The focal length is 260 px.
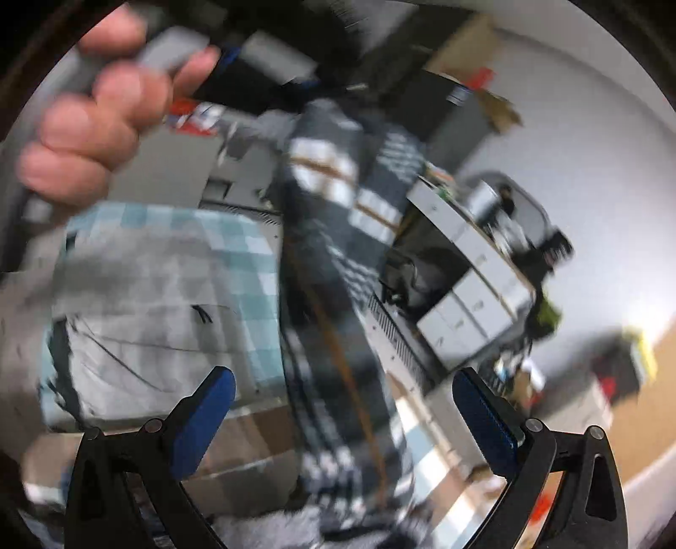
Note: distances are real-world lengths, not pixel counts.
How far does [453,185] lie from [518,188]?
17.61 inches

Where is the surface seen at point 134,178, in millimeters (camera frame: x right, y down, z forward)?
(-761, -408, 642)

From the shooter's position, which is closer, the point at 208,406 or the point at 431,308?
the point at 208,406

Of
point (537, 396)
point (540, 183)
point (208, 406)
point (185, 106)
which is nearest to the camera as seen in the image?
point (208, 406)

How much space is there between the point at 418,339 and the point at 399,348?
0.622ft

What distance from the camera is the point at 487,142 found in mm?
1413

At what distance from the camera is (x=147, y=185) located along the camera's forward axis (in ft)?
2.299

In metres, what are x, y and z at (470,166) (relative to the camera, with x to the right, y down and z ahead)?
(0.887, -0.881, 1.527)

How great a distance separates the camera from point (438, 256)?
5.322 feet

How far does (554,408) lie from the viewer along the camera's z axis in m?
0.895

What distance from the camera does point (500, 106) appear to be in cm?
116.8

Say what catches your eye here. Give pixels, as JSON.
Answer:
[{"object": "thick grey plaid fleece garment", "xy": [334, 237]}]

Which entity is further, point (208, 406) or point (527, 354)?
point (527, 354)

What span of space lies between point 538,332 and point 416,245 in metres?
1.000

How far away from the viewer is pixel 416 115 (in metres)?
1.298

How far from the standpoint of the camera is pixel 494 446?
68 mm

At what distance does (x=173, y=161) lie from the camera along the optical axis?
0.701 meters

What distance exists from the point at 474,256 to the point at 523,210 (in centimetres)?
55.0
